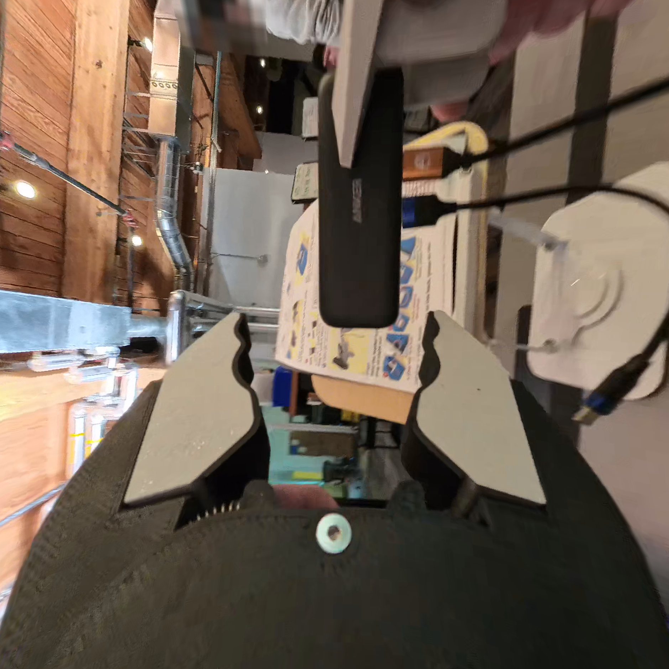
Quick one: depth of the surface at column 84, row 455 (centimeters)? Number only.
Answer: 249.4
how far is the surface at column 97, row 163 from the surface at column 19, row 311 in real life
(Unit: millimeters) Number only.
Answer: 1891
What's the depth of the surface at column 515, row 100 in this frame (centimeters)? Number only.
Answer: 49.9
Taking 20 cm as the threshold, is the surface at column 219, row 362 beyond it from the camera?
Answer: No.
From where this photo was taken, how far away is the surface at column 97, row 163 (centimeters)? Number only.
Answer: 260.4
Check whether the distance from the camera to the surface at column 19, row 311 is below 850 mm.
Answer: No.
